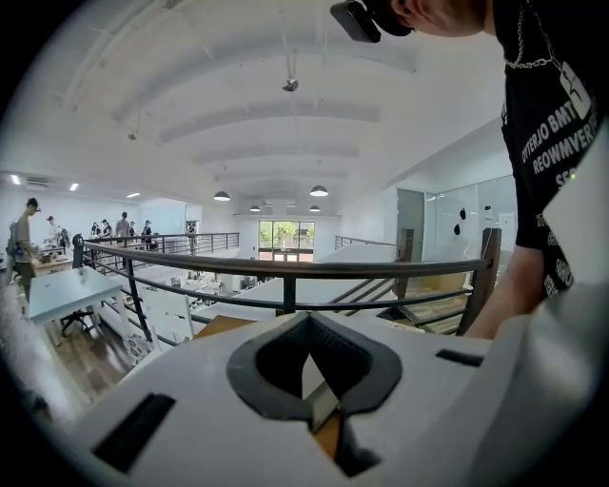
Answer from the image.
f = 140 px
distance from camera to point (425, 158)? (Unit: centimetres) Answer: 141.9 cm.
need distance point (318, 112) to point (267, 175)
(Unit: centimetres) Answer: About 333.7 cm apart.
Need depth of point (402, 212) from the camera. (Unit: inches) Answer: 129.3 in.
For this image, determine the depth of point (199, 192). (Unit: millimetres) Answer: Estimated at 4756 mm.
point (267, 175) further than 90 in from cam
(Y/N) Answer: Y
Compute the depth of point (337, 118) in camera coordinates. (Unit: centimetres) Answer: Its depth is about 262.9 cm.
